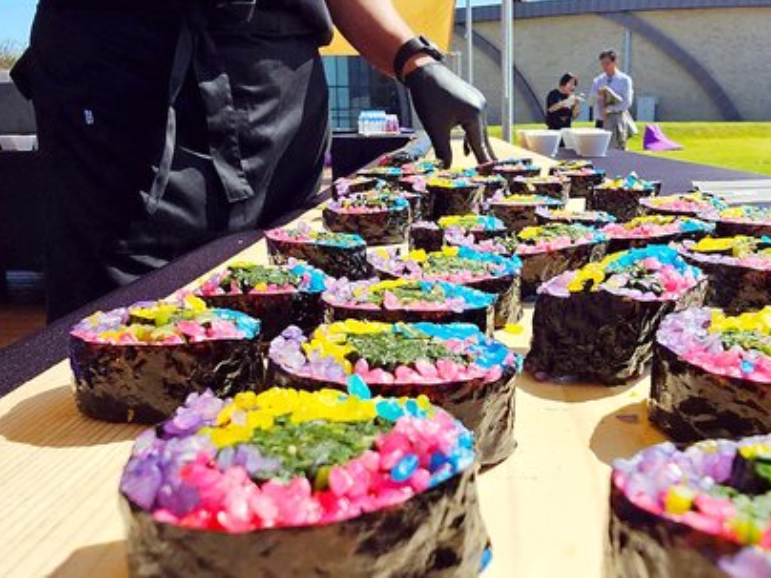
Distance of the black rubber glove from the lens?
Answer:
5.7 feet
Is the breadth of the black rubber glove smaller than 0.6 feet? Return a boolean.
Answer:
true
